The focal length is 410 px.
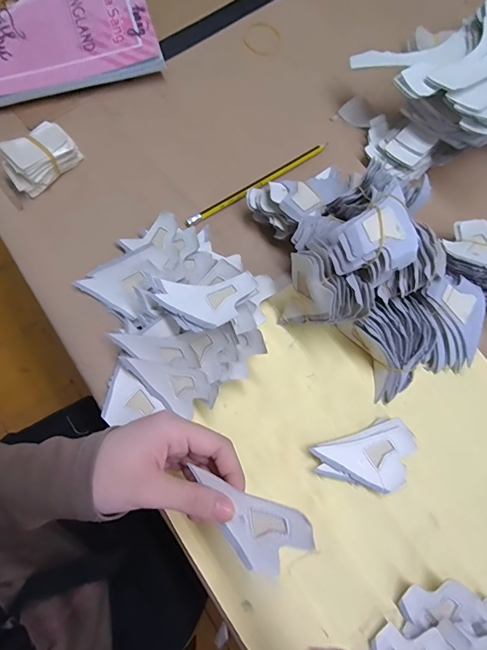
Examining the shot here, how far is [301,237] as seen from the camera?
1.162 ft

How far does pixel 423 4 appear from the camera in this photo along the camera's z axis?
49.0cm

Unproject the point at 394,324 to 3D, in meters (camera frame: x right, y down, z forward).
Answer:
(0.128, 0.000, 0.348)

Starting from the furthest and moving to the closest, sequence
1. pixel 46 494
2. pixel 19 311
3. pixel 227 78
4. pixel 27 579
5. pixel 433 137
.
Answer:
pixel 19 311, pixel 227 78, pixel 433 137, pixel 27 579, pixel 46 494

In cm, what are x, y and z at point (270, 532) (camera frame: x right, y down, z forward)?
(1.6, 12.7, 25.1)

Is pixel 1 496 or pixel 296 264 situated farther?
pixel 296 264

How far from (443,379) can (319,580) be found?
0.205 meters

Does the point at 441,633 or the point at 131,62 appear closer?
the point at 441,633

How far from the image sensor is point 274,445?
0.357 m

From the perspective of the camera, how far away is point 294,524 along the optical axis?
24.4 centimetres

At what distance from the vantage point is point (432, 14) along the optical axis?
0.490m

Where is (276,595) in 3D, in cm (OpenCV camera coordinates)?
(2.6, 21.7, 32.7)

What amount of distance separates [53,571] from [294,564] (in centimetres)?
21.6

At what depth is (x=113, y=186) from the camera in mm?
433

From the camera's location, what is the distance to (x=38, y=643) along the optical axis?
0.348 meters

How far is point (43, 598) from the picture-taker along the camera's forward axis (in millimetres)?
353

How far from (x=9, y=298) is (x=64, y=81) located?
842mm

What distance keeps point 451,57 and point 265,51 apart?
8.00 inches

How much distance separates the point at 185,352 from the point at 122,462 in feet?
0.349

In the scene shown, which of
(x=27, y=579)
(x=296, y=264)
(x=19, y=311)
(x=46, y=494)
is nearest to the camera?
(x=46, y=494)

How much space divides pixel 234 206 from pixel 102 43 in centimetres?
22.0

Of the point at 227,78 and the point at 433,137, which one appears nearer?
the point at 433,137

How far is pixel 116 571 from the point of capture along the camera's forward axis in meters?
0.420
